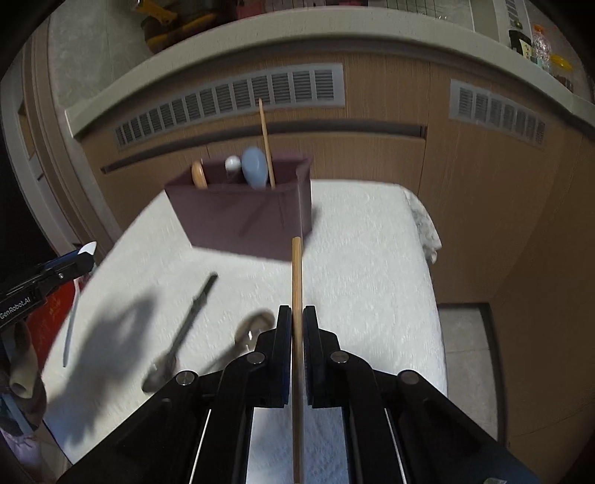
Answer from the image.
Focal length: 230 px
I'm trying to tell which is farther from the camera, point [377, 87] or point [479, 216].
Answer: point [479, 216]
Depth of point [424, 332] from the viewer (metres)? Round it. Just the number.
Answer: 0.19
Quick one: point [280, 79] nearer the lens than point [349, 163]? (Y/N)
Answer: Y
Find the real distance, not the image one, between point [424, 332] and point [479, 216]. Report lengths in metres. Round it. Just the number.
Answer: 0.40
